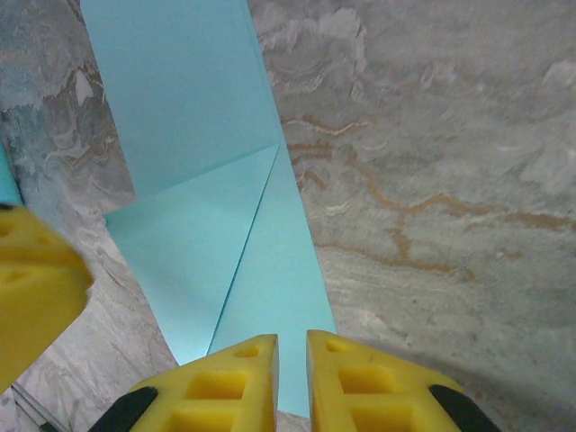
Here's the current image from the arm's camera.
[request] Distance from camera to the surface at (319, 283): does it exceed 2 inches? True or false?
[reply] true
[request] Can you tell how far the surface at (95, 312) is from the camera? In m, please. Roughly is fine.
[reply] About 0.25 meters.
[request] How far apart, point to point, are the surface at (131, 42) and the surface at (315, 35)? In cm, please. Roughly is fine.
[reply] Close to 10 centimeters.
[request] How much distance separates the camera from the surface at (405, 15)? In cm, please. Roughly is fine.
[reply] The camera is 8 centimeters from the surface at (405, 15).
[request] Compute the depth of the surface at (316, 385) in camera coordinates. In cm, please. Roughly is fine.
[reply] 7 centimeters or so.
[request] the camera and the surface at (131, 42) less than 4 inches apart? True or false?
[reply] false
